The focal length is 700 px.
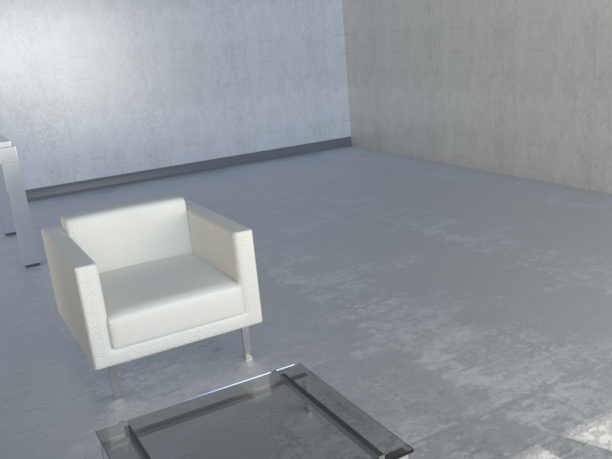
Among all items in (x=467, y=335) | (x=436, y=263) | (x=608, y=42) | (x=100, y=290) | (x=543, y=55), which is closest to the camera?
(x=100, y=290)

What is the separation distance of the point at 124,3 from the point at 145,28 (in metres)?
0.30

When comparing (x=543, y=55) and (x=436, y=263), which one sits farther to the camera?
(x=543, y=55)

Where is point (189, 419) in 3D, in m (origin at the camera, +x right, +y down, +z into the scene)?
(-0.39, 0.64, 2.35)

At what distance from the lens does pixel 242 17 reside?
306 inches

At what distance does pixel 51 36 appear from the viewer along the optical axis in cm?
691

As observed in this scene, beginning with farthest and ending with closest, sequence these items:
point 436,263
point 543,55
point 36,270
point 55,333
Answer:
point 543,55
point 36,270
point 436,263
point 55,333

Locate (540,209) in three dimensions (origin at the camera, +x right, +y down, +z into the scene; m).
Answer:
(1.75, -0.15, 5.19)

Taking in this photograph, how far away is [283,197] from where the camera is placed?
6.31 meters

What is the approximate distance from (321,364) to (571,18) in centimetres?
384

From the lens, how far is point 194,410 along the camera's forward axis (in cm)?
241

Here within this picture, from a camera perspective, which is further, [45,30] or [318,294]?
[45,30]

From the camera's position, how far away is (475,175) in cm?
651

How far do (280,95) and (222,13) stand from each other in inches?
43.2

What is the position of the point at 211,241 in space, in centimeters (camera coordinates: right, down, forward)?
(-44, 6, 331)

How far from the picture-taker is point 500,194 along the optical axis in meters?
5.71

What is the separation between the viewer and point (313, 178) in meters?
7.01

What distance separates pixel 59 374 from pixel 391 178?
413 cm

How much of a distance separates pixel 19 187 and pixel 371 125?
14.7 ft

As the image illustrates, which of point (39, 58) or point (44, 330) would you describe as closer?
point (44, 330)

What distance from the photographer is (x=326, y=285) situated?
402cm

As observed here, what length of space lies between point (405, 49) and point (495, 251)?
12.1ft

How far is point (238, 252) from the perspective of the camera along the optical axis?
3.06 metres
